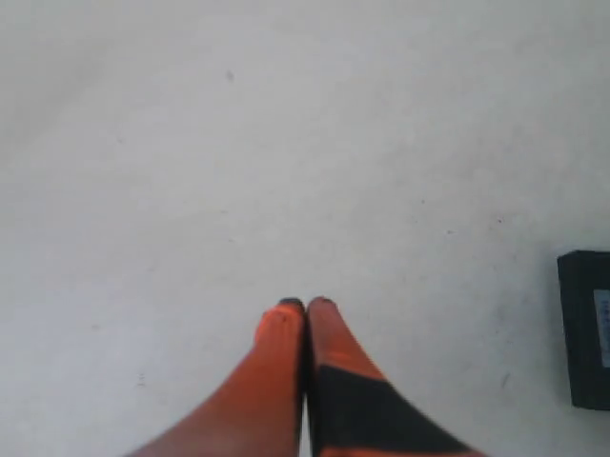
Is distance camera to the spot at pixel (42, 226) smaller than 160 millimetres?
no
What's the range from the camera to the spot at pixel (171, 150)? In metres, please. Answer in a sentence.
The depth of the spot at pixel (171, 150) is 0.303 metres.
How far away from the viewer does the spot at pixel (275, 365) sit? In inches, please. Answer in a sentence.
In camera coordinates, the spot at pixel (275, 365) has a depth of 3.3 inches.
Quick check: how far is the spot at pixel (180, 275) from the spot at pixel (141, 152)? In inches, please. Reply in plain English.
Straight-line distance, the spot at pixel (180, 275) to the spot at pixel (141, 152): 3.3 inches.
